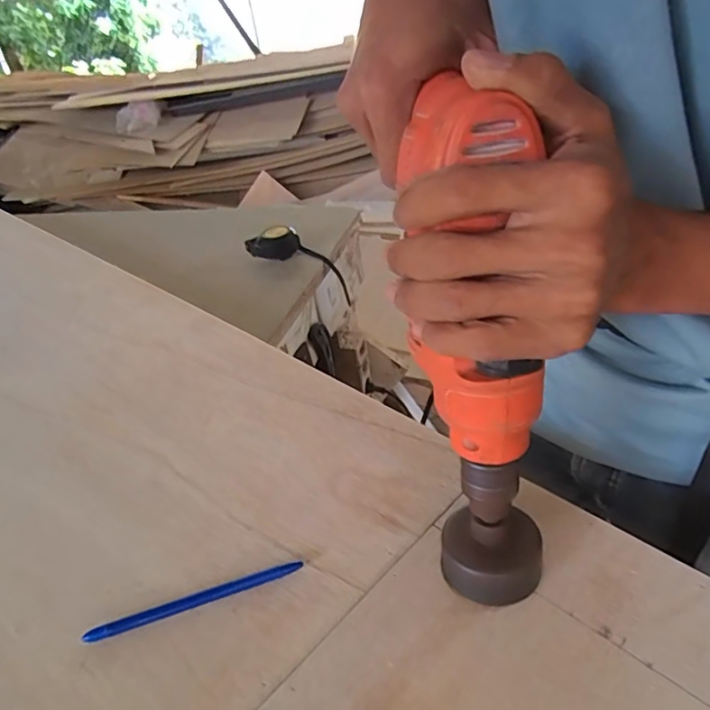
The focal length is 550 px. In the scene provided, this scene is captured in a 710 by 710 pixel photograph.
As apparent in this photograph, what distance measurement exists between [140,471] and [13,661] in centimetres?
16.0

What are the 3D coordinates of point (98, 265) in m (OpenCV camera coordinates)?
(-0.377, -0.131, 0.823)

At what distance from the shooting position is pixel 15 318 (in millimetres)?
726

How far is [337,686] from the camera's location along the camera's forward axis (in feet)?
0.987

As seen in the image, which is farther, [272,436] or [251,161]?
[251,161]

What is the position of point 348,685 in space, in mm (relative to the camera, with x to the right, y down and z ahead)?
(-3, 183, 301)

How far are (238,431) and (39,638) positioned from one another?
20.1 centimetres

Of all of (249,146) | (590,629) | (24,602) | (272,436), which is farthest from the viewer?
(249,146)

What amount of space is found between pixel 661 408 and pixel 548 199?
26.2 cm

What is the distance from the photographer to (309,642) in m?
0.323

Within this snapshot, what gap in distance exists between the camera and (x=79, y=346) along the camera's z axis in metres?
0.648

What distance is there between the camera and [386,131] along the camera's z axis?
28.6cm

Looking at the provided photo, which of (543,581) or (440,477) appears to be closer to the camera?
(543,581)

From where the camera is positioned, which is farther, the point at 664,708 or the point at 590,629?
the point at 590,629

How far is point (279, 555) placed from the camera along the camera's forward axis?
1.227 ft

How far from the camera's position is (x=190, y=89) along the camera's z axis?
8.301ft

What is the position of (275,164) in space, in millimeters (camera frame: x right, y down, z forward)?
(-338, -812, 2368)

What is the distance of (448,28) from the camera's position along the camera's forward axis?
10.54 inches

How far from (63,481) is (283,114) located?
221.4 cm

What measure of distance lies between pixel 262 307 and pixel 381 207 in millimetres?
1390

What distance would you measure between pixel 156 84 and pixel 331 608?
2.770 meters

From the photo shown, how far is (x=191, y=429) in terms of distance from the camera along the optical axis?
50.5cm

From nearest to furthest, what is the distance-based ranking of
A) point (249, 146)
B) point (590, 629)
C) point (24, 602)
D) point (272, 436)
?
1. point (590, 629)
2. point (24, 602)
3. point (272, 436)
4. point (249, 146)
